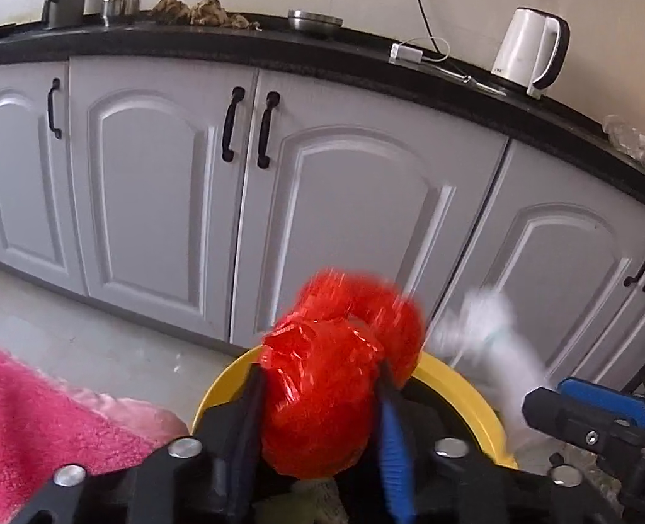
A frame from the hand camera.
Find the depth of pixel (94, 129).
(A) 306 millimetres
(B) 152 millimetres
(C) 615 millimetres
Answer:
(C)
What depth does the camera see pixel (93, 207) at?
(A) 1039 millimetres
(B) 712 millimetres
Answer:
(B)
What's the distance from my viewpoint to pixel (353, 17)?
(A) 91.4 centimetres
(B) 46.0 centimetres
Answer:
(A)
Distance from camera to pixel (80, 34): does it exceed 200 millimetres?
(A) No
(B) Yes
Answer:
(B)
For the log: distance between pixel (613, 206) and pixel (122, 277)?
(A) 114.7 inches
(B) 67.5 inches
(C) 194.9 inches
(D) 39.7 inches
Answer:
(D)
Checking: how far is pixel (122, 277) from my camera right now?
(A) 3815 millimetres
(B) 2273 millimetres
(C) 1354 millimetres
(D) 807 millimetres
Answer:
(D)
